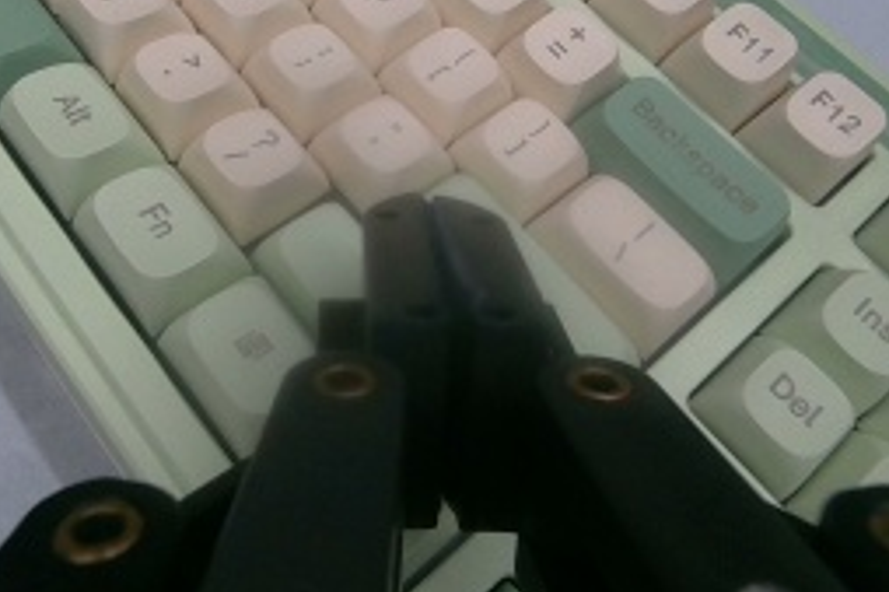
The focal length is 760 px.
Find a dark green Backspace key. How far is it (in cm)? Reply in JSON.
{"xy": [684, 173], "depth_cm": 12.3}
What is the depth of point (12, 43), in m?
0.120
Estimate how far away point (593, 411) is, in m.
0.067
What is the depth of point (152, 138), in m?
0.122
